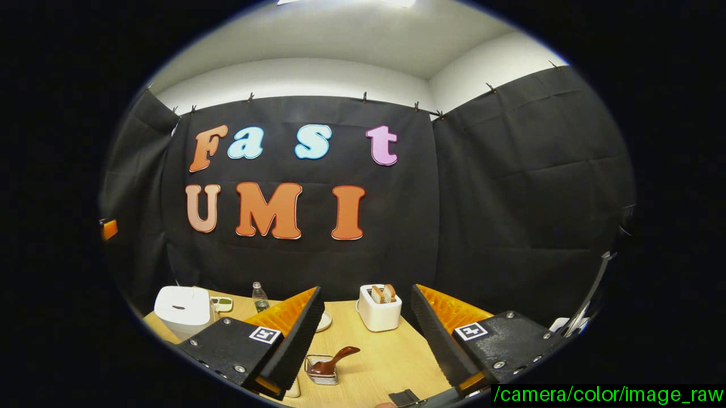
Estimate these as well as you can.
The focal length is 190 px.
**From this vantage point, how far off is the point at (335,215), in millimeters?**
Approximately 922 millimetres.

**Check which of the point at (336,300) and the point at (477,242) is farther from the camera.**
The point at (336,300), by depth.

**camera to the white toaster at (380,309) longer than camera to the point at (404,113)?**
no

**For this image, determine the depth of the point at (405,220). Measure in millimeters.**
1010 millimetres or so.

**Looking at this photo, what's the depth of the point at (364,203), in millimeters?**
I'd estimate 963 millimetres.

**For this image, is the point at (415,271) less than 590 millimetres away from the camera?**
no

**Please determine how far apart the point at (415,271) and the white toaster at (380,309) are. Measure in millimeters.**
Roughly 540 millimetres in a straight line.

